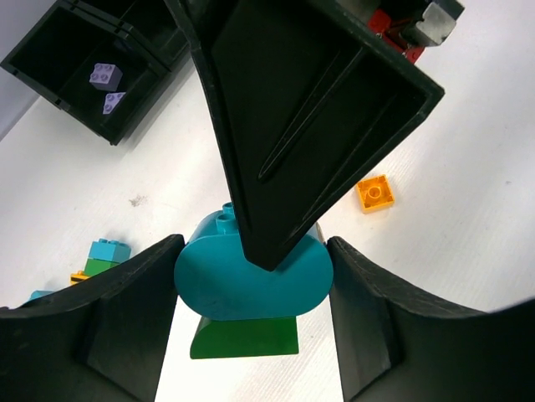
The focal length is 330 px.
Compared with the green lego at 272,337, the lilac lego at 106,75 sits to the left in the photo.
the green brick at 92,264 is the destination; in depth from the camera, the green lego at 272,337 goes farther
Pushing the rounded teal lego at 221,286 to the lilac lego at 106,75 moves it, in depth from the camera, farther
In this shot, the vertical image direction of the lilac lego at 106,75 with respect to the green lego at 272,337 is up.
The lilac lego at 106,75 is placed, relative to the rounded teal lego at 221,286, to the left in this shot.
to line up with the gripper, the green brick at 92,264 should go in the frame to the right.
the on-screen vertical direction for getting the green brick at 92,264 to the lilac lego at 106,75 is up
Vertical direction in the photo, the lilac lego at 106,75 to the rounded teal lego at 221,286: down.
